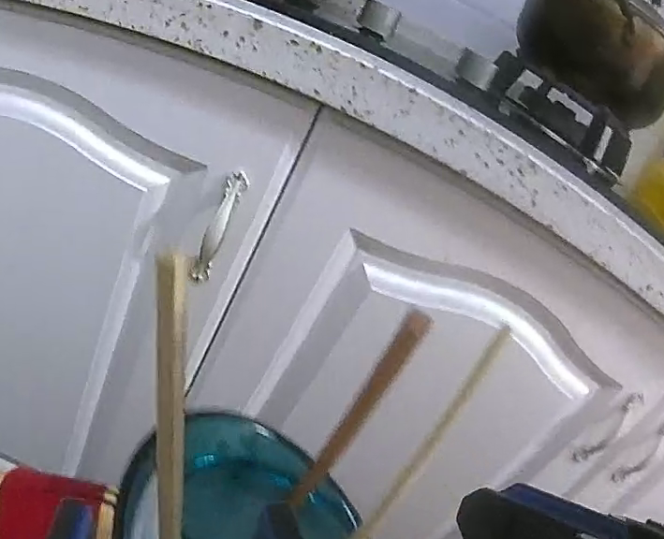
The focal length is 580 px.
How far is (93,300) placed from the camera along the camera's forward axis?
51.7 cm

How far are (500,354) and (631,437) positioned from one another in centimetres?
21.0

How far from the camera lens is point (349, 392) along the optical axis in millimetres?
558

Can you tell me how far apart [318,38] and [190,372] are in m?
0.344

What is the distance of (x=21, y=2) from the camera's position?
14.83 inches

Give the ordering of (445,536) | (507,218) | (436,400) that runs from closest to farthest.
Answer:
(507,218) < (436,400) < (445,536)

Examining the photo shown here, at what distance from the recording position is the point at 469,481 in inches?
24.03

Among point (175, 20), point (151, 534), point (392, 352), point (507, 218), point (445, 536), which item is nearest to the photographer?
point (151, 534)

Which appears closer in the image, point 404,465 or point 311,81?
point 311,81

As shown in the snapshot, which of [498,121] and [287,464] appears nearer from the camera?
[287,464]

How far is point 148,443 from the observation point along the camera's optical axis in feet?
0.616

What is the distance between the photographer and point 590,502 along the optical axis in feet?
2.033

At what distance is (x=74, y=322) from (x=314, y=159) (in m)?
0.289

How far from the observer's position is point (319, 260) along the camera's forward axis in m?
0.493

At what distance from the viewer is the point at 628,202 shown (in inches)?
23.92

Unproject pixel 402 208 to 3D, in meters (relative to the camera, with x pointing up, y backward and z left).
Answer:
(0.050, -0.465, -0.058)

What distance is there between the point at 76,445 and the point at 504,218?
54.0 centimetres

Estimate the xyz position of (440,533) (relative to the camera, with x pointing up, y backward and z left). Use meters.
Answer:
(-0.316, -0.661, -0.150)

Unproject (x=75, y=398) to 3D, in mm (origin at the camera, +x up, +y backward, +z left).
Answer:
(-140, -583, 283)

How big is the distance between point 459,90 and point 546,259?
0.512ft

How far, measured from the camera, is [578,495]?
0.614 meters

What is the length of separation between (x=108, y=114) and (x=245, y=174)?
0.397ft

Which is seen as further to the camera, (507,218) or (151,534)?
(507,218)
